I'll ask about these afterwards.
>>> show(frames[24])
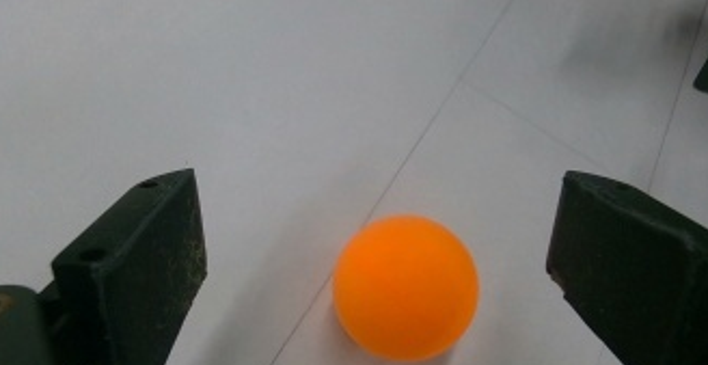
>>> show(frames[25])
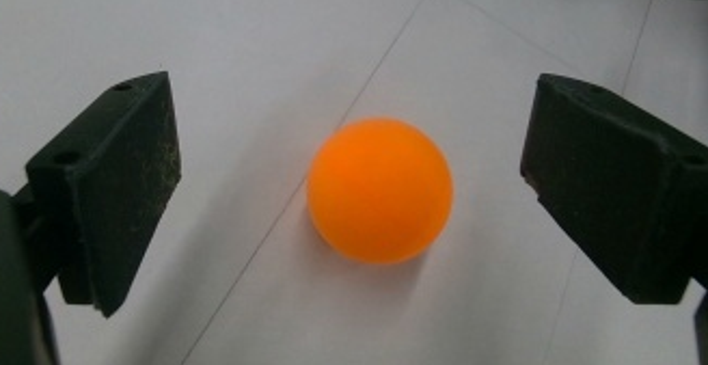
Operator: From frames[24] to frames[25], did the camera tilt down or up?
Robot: down
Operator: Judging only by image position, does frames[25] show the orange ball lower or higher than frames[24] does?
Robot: higher
